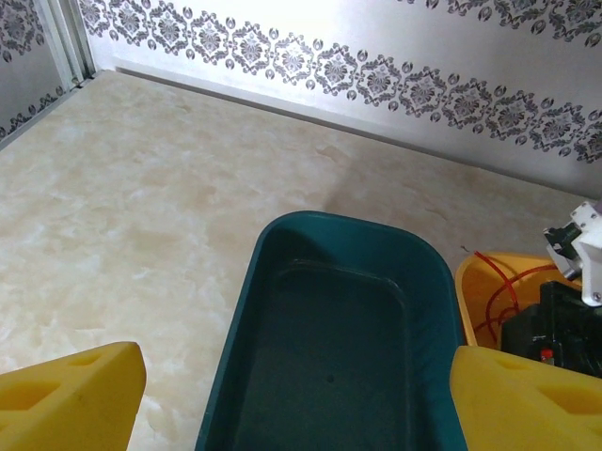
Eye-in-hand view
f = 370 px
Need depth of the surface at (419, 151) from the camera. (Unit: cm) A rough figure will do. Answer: 55 centimeters
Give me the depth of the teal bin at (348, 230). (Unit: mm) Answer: 333 millimeters
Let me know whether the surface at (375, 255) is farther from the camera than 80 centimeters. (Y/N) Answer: N
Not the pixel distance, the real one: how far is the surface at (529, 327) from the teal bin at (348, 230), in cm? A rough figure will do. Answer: 16 centimeters
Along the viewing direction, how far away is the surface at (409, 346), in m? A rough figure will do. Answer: 0.32 meters
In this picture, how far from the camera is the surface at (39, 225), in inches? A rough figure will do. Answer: 14 inches
